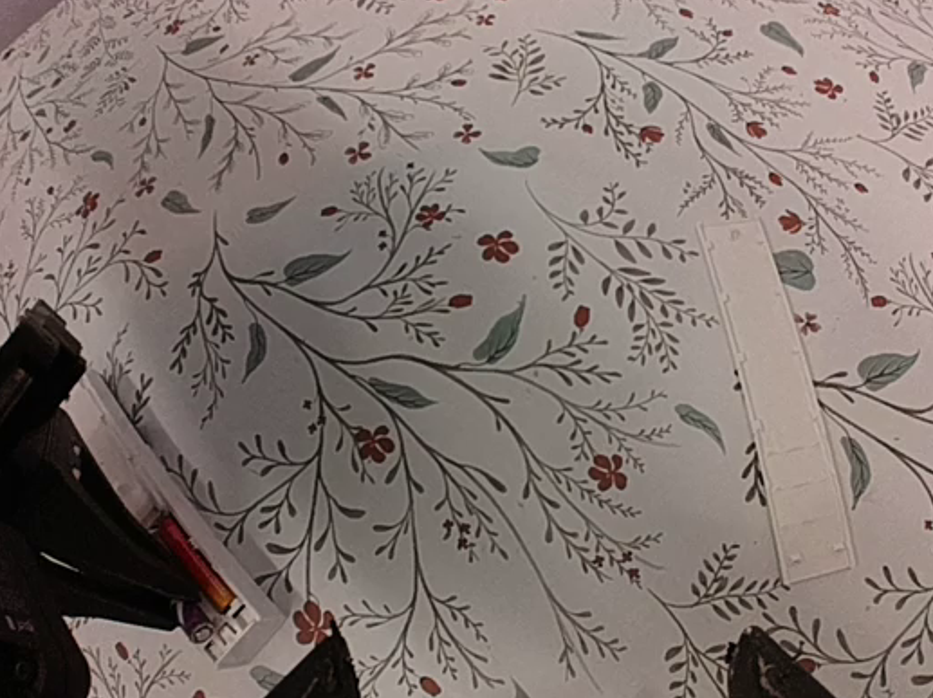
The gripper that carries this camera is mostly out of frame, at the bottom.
How much further along its pointing direction must the tool tip go to reach the level of the white strip at (809, 507) in millimeters? Use a full sentence.

The forward offset of the white strip at (809, 507) from the gripper's fingertips along the gripper's axis is 97 millimeters.

Left or right: which way must the jaws travel to line up with the red-orange battery? Use a full sentence.

The lateral correction needed for the red-orange battery is to the left.

Determine the left-right offset of the white strip at (809, 507) from the fingertips. I need it in millimeters. Use a full sentence.

I need to move sideways to line up with the white strip at (809, 507), and the move is 99 millimeters to the right.

The red-orange battery: still ahead of the fingertips after they advance 60 millimeters in the direction they face?

yes

